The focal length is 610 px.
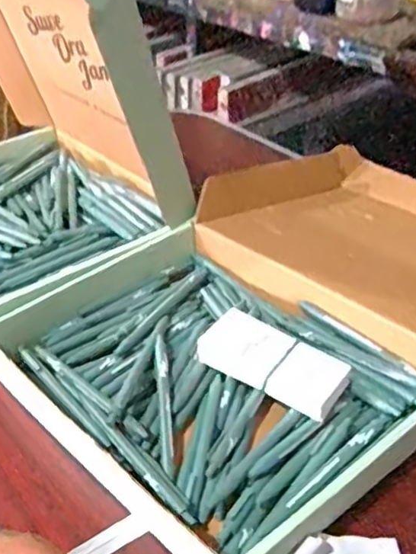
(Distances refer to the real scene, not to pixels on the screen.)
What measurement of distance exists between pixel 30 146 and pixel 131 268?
0.968 ft

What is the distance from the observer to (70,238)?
63.9cm

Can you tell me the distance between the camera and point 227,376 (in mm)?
506

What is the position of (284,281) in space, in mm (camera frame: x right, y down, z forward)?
(69, 9, 588)

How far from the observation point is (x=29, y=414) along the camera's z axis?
484 mm

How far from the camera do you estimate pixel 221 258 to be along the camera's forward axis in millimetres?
639

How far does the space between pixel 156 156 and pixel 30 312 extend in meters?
0.181

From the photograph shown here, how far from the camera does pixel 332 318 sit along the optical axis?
1.829ft

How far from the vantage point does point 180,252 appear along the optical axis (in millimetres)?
635

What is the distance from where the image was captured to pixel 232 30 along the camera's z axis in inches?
46.20

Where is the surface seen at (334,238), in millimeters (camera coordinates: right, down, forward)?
(129, -33, 679)

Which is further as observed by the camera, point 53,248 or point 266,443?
point 53,248

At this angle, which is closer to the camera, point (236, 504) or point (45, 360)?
point (236, 504)

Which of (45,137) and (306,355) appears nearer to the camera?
(306,355)

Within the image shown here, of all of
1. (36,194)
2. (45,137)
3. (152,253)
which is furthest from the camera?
(45,137)

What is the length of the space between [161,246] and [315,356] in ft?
0.675

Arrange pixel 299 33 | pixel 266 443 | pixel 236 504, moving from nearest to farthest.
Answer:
pixel 236 504 < pixel 266 443 < pixel 299 33

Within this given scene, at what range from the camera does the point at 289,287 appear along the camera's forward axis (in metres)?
0.583

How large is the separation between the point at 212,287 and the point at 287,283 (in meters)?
0.071

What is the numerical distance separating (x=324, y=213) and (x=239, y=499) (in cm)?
39.1

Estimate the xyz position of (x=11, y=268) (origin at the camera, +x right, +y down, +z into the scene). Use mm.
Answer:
(-196, -7, 596)

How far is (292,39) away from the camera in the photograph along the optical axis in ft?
3.561

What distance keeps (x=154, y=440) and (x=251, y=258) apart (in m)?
0.224
